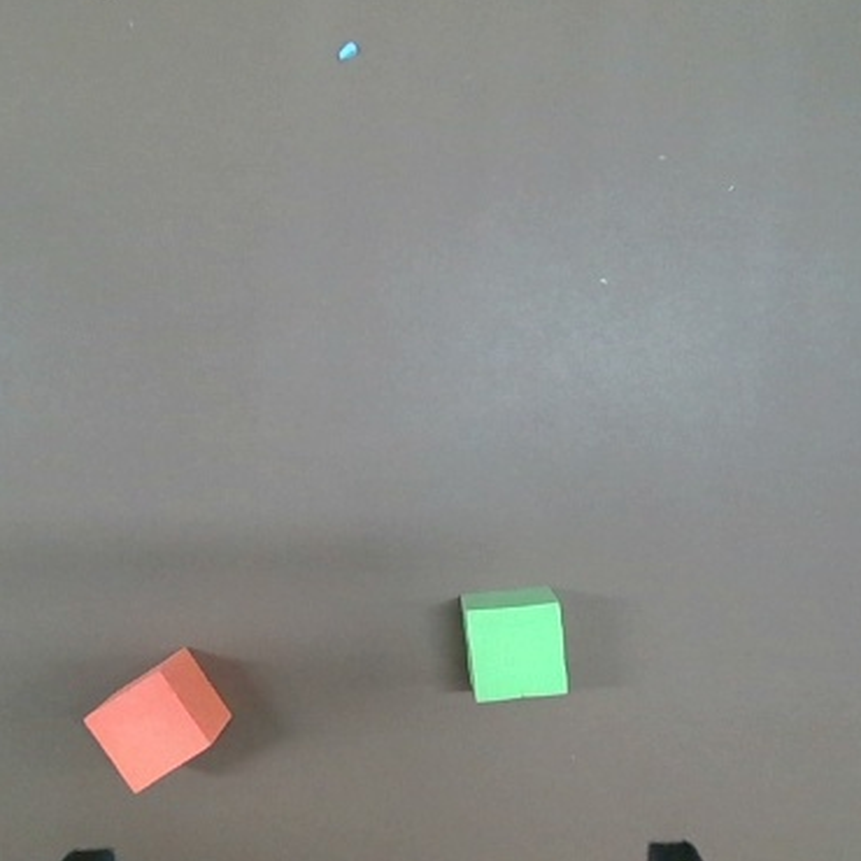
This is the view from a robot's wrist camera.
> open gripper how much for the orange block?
About 3.0 inches
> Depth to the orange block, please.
About 22.7 inches
